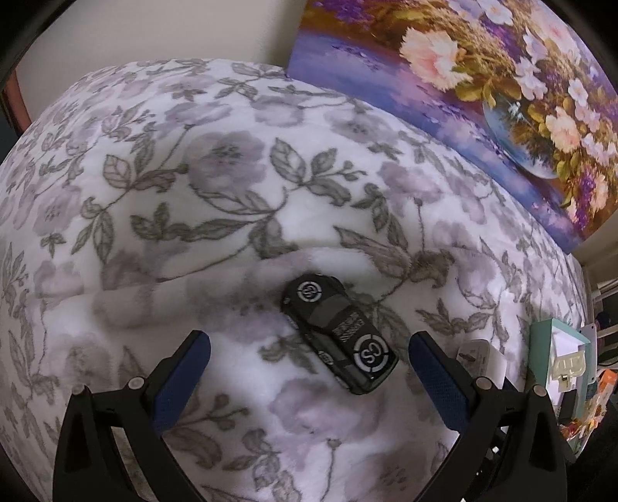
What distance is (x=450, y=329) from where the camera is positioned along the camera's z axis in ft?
0.47

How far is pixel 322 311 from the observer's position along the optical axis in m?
0.11

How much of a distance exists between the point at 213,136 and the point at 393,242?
0.17 meters

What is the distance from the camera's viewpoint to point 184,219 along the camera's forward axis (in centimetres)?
13.6

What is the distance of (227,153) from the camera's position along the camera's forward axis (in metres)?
0.16

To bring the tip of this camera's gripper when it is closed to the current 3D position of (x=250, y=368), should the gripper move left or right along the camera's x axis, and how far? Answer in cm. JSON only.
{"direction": "left", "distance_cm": 3.0}

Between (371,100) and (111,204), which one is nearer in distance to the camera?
(111,204)

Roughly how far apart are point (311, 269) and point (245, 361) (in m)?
0.06

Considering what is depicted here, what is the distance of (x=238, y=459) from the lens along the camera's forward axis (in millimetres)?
94

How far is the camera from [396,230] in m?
0.17

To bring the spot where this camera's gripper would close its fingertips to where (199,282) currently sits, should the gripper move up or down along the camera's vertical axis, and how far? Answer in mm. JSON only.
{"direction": "up", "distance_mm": 26}

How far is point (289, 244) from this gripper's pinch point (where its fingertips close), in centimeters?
5.1

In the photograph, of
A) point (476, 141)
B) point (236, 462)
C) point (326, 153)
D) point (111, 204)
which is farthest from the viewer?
point (476, 141)

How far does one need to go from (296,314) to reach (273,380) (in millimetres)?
38

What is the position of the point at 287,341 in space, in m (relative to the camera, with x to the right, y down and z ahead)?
(-0.011, 0.041, 0.123)

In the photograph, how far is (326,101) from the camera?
210 mm

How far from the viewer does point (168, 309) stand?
10.8cm

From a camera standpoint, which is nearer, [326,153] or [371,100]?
[326,153]

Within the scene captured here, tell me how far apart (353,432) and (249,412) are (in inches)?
2.40

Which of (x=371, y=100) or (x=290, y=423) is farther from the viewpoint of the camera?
(x=371, y=100)

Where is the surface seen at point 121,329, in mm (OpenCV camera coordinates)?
(-108, 37, 102)

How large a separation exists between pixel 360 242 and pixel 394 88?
0.20m

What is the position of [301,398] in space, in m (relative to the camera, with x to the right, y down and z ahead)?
(-0.003, 0.072, 0.113)

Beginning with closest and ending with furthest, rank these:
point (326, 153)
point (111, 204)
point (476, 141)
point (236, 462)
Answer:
point (236, 462) → point (111, 204) → point (326, 153) → point (476, 141)

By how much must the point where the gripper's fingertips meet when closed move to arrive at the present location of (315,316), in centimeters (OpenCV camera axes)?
(0.4, -1.0, -1.8)

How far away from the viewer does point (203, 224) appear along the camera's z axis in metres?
0.14

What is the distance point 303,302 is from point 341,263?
0.04 metres
